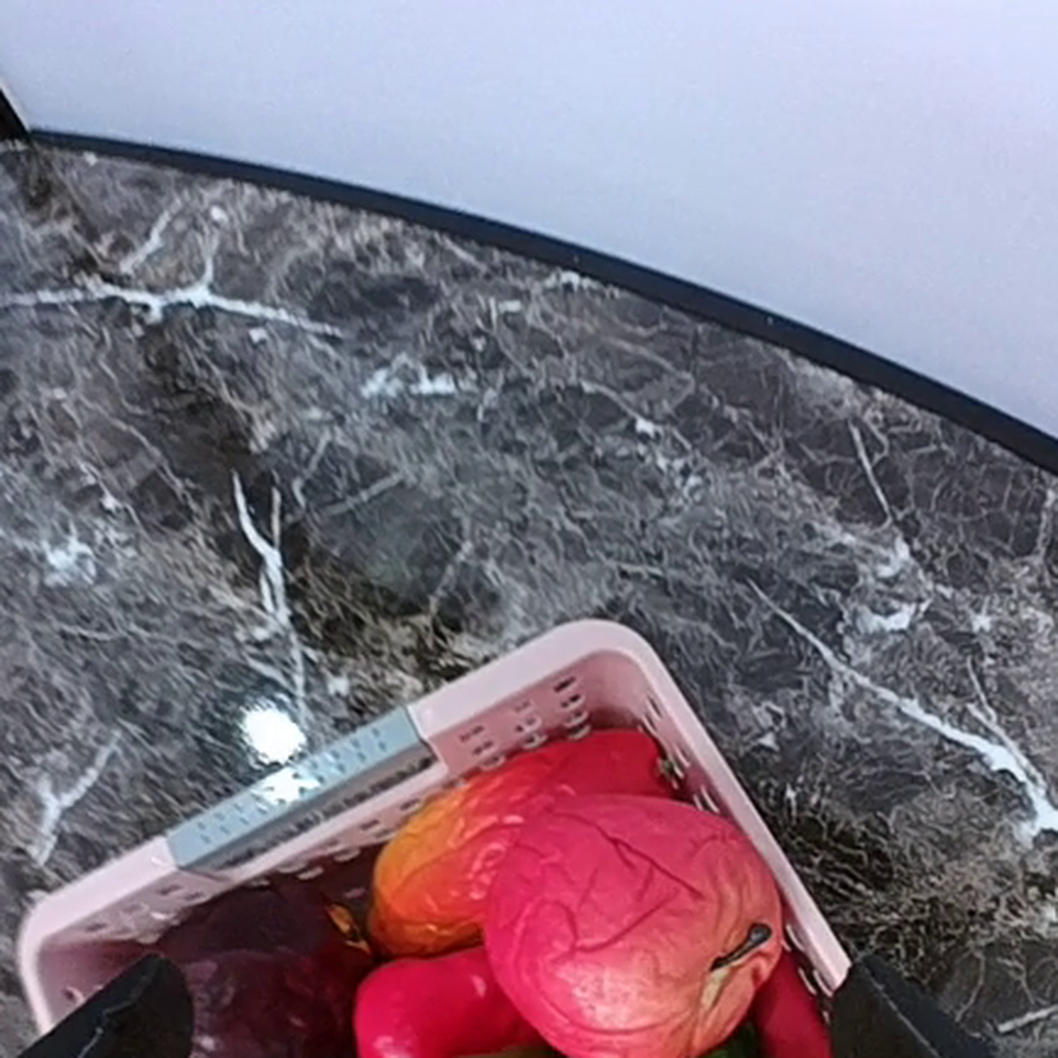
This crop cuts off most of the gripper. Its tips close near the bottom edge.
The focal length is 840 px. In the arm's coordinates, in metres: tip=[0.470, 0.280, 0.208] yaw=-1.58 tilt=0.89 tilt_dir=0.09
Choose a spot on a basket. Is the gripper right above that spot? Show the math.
Basket: pixel (590, 673)
Where the gripper would land: (553, 989)
Offset right in the picture ~ 0.008 m
Offset up in the picture ~ 0.083 m
Picture right, in the arm's axes = (cos(yaw), sin(yaw)) = (cos(-1.58), sin(-1.58)) = (-0.009, -1.000)
Picture up, in the arm's axes = (-sin(yaw), cos(yaw)) = (1.000, -0.009)
Move = offset right * picture right + offset up * picture up = 0.008 * (-0.009, -1.000) + 0.083 * (1.000, -0.009) = (0.083, -0.009) m
New position = tip + move = (0.470, 0.280) + (0.083, -0.009) = (0.553, 0.271) m
Length of the move = sqrt(0.083**2 + (-0.009)**2) = 0.083 m
Lined up (within 0.02 m)? 0.083 >= 0.02, so no
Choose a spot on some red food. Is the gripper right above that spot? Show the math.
Red food: pixel (634, 941)
Where the gripper would land: (553, 989)
Offset right in the picture ~ 0.017 m
Offset up in the picture ~ 0.009 m
Picture right, in the arm's axes = (cos(yaw), sin(yaw)) = (cos(-1.58), sin(-1.58)) = (-0.009, -1.000)
Picture up, in the arm's axes = (-sin(yaw), cos(yaw)) = (1.000, -0.009)
Move = offset right * picture right + offset up * picture up = 0.017 * (-0.009, -1.000) + 0.009 * (1.000, -0.009) = (0.009, -0.017) m
New position = tip + move = (0.470, 0.280) + (0.009, -0.017) = (0.479, 0.263) m
Length of the move = sqrt(0.009**2 + (-0.017)**2) = 0.019 m
Lined up (within 0.02 m)? 0.019 < 0.02, so yes
